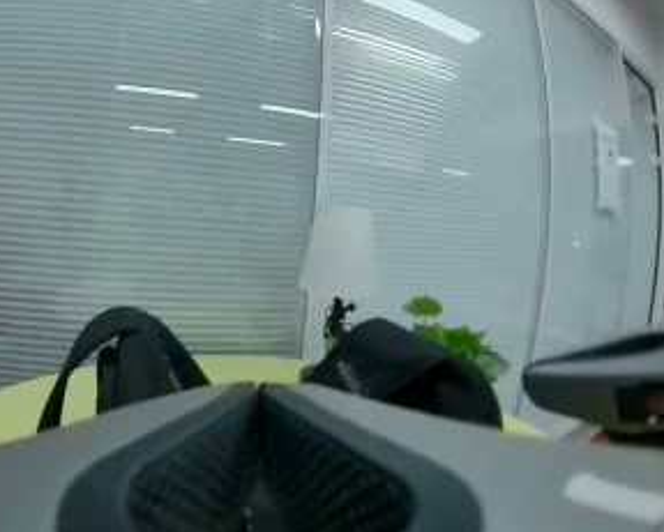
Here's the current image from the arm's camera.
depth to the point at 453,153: 110 cm
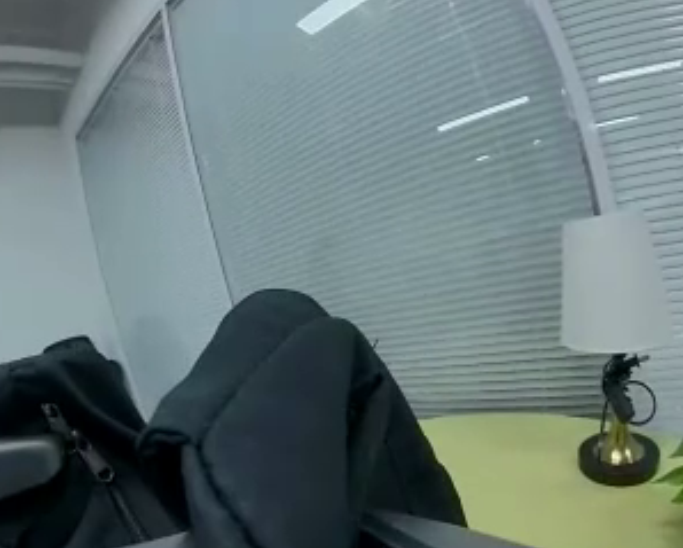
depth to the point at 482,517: 39 cm
